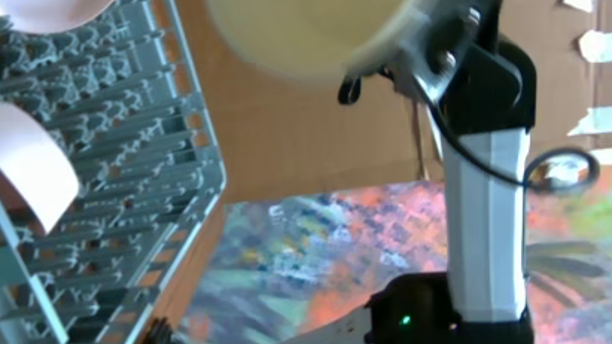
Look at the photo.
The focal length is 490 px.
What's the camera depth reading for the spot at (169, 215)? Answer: 28.1 in
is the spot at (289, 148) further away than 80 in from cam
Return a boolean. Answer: false
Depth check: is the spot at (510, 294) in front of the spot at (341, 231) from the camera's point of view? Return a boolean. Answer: true
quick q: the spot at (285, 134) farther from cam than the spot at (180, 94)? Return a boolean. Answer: true
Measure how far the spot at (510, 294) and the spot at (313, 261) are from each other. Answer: 28.5 in
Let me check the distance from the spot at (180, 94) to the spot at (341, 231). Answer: 19.4 in
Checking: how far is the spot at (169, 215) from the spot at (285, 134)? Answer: 13.4 in
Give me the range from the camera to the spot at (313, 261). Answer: 44.1 in
